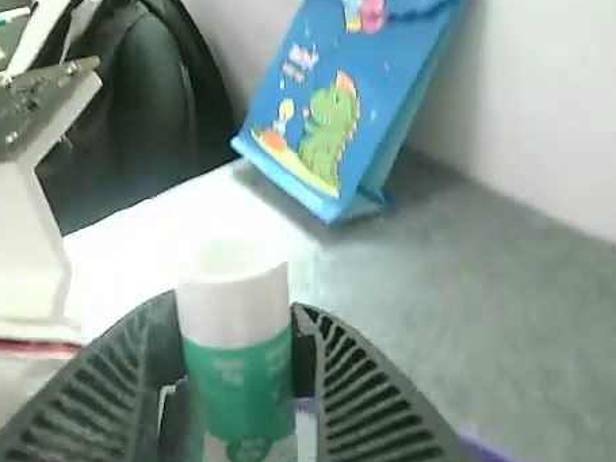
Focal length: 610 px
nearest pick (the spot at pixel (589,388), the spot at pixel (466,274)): spot at pixel (589,388)
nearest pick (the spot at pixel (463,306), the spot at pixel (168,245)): spot at pixel (463,306)
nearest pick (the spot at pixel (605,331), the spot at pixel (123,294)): spot at pixel (605,331)
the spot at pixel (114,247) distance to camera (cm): 61
